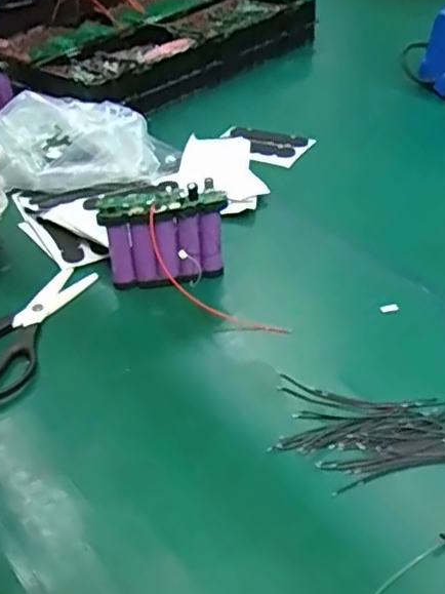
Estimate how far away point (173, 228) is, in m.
0.56
